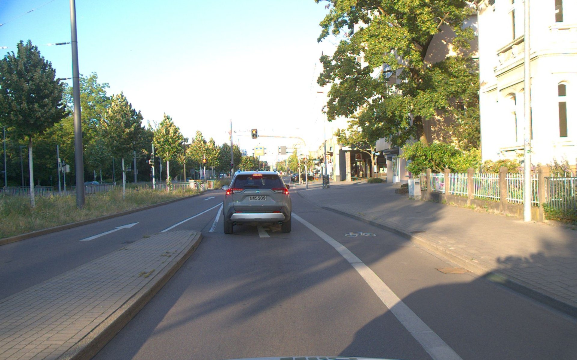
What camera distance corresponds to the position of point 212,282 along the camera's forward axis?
7.13 m

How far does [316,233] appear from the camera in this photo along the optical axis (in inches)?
515

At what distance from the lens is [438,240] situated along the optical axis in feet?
34.2

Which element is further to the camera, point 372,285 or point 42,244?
point 42,244

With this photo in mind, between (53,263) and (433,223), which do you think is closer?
(53,263)

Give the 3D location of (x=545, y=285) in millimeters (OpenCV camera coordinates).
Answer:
(3295, 1349, 6332)

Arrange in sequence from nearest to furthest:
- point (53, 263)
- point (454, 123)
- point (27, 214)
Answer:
point (53, 263), point (27, 214), point (454, 123)

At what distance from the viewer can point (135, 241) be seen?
479 inches

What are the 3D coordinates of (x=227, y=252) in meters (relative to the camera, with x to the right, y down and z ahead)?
(-1.37, 1.49, 10.08)

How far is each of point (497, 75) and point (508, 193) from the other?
761 cm

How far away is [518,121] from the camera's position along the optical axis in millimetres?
18324

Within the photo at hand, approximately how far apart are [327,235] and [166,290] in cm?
652

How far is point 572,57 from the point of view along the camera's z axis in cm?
1644

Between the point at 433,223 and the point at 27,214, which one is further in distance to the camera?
the point at 27,214

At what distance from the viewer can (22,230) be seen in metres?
13.6

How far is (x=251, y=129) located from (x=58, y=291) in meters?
43.6

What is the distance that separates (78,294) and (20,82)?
46.1ft

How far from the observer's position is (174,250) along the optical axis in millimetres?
9534

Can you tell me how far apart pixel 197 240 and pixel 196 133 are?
1933 inches

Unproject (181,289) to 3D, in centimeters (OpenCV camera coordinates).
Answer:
(-153, 148, 666)

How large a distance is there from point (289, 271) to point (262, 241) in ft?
12.7

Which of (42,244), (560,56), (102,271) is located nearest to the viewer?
(102,271)

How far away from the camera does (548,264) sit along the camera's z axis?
743cm
